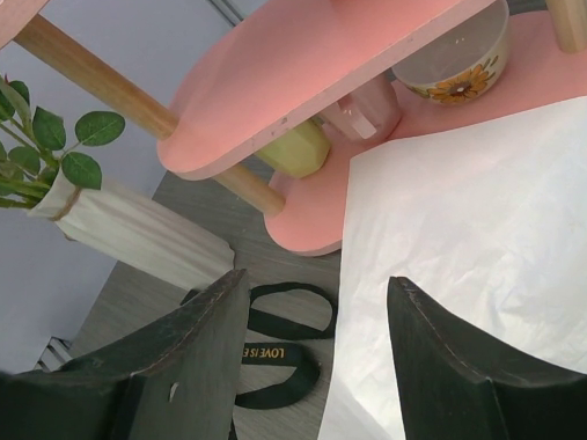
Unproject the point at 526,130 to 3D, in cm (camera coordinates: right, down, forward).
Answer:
(20.8, -8.0, 39.2)

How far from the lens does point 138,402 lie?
0.06 metres

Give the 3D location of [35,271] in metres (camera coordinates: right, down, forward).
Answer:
(-0.444, 0.089, 0.806)

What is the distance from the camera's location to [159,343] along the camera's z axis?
3.45 inches

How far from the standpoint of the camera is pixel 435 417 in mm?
81

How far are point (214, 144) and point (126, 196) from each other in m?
0.17

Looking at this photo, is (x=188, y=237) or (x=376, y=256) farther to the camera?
(x=188, y=237)

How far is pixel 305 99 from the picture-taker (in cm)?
33.4

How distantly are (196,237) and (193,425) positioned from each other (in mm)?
493

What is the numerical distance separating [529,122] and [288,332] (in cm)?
31.8

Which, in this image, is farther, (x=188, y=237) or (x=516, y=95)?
(x=188, y=237)

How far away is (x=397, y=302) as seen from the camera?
0.12 m

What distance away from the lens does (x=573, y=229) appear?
13.66 inches

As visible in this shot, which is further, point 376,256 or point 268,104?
point 376,256

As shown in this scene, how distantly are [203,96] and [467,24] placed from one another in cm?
25.3

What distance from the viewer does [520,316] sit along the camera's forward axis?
346 mm

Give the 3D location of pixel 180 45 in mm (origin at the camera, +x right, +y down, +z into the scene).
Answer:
(-222, -342, 910)

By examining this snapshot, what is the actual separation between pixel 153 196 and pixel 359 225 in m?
0.50

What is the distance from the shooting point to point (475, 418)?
2.37 inches

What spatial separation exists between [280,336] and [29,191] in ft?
0.95

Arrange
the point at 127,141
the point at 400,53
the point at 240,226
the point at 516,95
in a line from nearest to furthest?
the point at 400,53 < the point at 516,95 < the point at 240,226 < the point at 127,141

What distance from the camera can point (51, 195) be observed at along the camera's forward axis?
460 mm

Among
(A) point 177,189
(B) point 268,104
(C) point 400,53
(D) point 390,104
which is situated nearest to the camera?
(C) point 400,53
